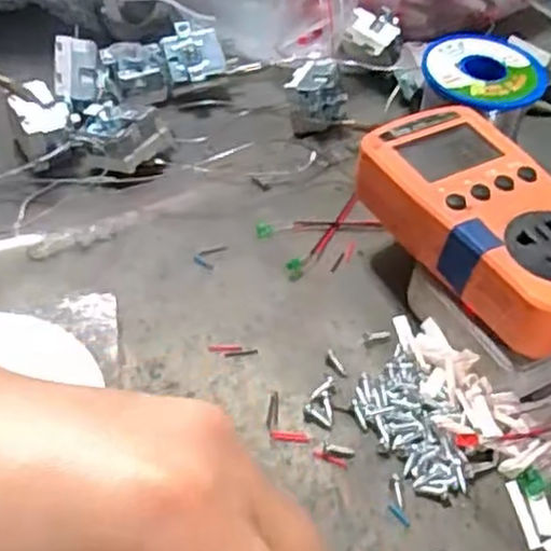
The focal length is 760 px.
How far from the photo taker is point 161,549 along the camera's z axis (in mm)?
134

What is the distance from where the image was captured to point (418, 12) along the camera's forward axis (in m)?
0.505

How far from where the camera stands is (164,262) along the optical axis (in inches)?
14.96

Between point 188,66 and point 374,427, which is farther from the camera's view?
point 188,66

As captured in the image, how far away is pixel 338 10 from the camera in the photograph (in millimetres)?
474

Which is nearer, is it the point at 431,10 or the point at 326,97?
the point at 326,97

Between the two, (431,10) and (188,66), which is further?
(431,10)

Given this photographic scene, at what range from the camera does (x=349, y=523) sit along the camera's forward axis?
0.944 feet

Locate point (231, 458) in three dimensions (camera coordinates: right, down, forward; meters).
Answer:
(-0.009, 0.037, 0.152)

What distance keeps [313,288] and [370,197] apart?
0.055 metres

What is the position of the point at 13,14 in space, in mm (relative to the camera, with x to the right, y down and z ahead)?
(-171, -170, 518)

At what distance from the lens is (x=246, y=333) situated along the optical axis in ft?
1.154

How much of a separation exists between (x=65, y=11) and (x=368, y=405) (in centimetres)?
34.1

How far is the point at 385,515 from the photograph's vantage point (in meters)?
0.291

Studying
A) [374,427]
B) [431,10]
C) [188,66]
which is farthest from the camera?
[431,10]

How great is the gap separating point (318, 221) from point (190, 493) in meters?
0.275

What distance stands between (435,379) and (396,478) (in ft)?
0.160

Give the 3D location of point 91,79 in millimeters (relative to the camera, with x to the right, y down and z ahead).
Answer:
(-103, -110, 441)

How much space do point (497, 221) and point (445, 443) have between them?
9.4 cm

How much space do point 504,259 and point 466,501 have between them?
0.320ft

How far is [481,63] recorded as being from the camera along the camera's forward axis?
1.361 ft

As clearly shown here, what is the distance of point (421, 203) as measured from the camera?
0.321 metres

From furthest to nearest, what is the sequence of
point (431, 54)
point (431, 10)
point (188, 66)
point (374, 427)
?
point (431, 10), point (188, 66), point (431, 54), point (374, 427)
